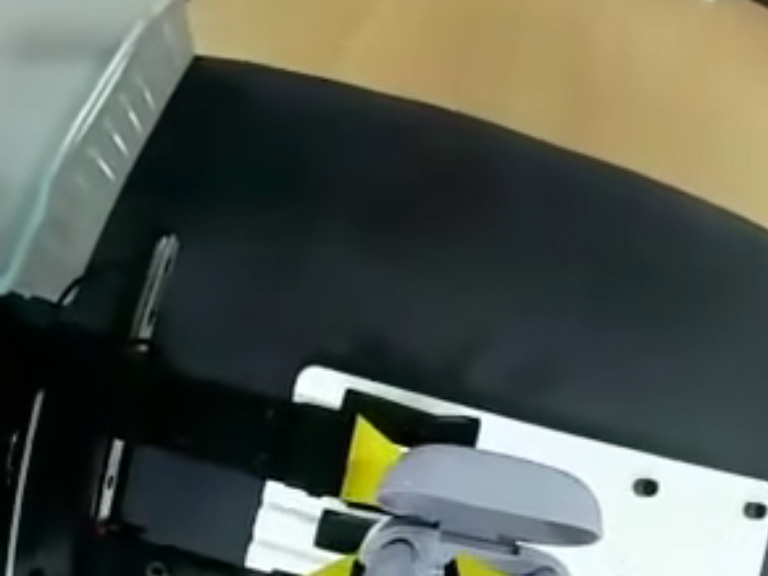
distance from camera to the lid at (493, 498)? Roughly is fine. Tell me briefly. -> Depth: 0.11 metres.
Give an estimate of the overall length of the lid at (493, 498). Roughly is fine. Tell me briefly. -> It's about 0.05 metres long.
